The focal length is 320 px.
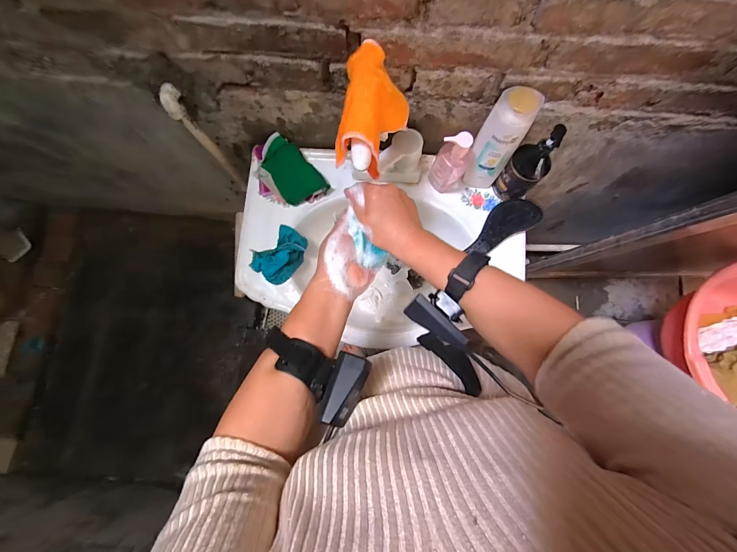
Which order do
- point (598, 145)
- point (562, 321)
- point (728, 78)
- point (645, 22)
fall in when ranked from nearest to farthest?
point (562, 321)
point (645, 22)
point (728, 78)
point (598, 145)

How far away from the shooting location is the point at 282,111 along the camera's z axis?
1.967ft

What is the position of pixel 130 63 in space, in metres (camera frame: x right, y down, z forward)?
(-0.398, -0.356, 0.534)

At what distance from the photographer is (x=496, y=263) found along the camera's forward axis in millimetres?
684

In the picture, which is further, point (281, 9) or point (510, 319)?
point (281, 9)

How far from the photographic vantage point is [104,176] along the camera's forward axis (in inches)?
42.47

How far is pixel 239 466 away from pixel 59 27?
0.671 meters

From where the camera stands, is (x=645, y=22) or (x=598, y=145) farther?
(x=598, y=145)

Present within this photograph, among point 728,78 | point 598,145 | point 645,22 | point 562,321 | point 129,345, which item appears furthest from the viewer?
point 129,345

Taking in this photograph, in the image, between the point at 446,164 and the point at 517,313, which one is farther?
the point at 446,164

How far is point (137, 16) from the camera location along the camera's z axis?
440 millimetres

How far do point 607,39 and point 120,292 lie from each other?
5.849 feet

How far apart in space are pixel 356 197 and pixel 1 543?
4.678ft

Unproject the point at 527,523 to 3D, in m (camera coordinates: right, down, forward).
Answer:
(0.076, 0.118, 0.153)

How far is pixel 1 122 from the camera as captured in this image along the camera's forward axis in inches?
29.92

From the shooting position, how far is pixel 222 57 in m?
0.497

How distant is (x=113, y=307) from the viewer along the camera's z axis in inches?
55.61

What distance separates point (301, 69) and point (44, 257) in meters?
1.700

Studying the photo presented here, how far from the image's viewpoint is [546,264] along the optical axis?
101.4 centimetres

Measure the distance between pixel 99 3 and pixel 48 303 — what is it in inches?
61.73

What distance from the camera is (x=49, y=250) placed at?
1.477 m

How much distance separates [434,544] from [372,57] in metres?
0.491

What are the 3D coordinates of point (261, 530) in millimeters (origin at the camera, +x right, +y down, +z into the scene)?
(-70, 167, 210)
